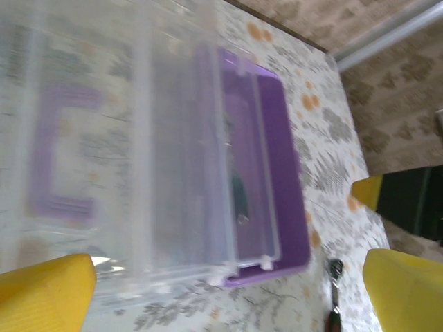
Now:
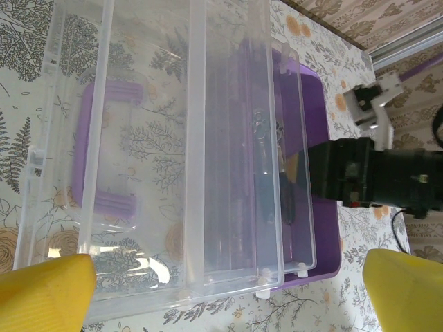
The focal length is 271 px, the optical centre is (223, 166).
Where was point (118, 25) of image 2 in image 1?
[74, 35]
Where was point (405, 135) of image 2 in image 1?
[373, 131]
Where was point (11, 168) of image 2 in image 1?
out of view
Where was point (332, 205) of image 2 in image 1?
[301, 200]
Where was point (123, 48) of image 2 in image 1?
[80, 58]
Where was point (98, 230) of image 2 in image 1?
[59, 237]
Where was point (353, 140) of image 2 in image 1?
moved
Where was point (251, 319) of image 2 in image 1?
[229, 319]
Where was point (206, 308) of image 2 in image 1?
[180, 311]
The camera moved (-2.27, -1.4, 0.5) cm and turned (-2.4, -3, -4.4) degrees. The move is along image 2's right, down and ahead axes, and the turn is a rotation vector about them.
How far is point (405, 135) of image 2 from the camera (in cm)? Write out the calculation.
Match in image 1: (373, 131)
Lens distortion: small
With the camera's turn undone = (373, 131) rotated by (2.4, 3, 4.4) degrees = (396, 131)
Shift in x = 396 − 405 = -9 px, too small to triangulate
Depth ≈ 69.6 cm
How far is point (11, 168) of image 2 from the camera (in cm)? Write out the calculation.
Match in image 1: out of view, so can't triangulate
Depth ≈ 20.4 cm
